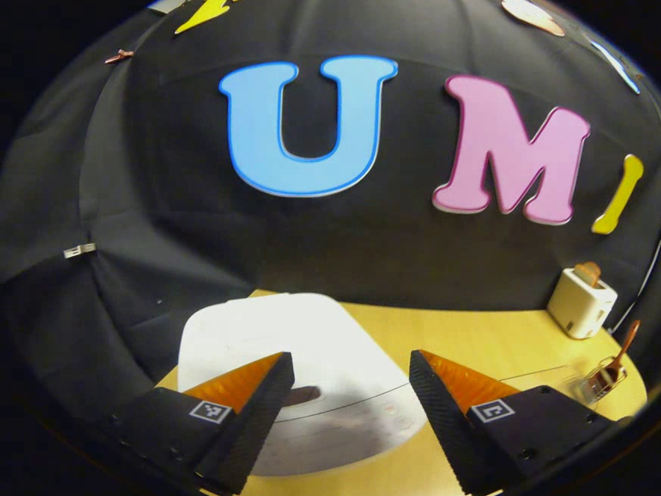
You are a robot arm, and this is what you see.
Along the viewing direction, how far away is the spot at pixel (519,148)?
12.3 in.
Tell which is farther away: the spot at pixel (169,251) or the spot at pixel (414,210).
The spot at pixel (169,251).
Need the camera-distance difference: the spot at pixel (428,316) minus the spot at pixel (483,229).
6.6 in.
How far away does the spot at pixel (375,312) sit from the point where this was shot?
24.7 in.
